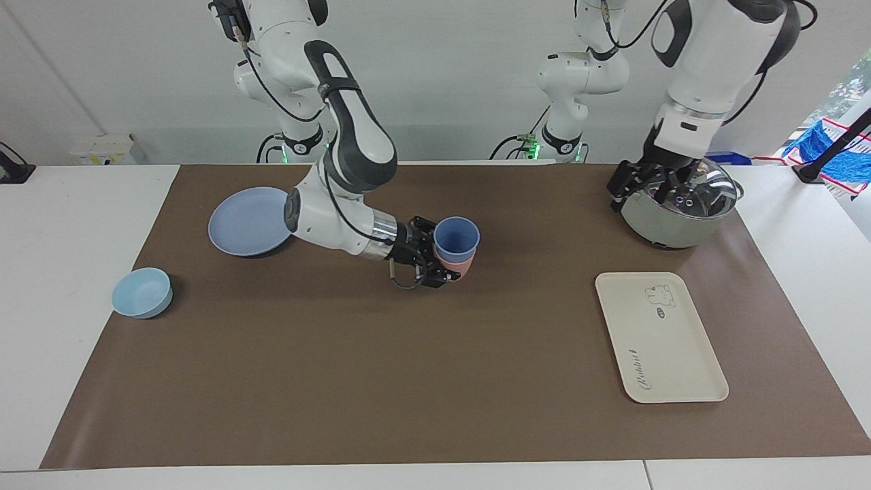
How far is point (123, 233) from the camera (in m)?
1.074
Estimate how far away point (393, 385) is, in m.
0.864
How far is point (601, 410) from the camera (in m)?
0.843
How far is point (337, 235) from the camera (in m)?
0.667
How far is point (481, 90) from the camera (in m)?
1.772
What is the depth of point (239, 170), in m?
1.210
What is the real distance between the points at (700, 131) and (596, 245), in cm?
54.4
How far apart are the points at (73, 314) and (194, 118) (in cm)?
115.3
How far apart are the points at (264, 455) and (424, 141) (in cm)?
151.4
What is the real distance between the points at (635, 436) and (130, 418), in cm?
98.6
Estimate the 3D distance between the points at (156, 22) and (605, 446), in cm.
189.8
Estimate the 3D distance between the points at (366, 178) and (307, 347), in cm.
45.5
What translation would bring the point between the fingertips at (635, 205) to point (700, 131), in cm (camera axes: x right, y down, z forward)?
-0.6, -8.0, -19.3
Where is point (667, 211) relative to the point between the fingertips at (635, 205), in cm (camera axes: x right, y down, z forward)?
19.3, -0.7, 24.7
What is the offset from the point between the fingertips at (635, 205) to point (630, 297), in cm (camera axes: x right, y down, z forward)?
10.1, 19.4, 23.7
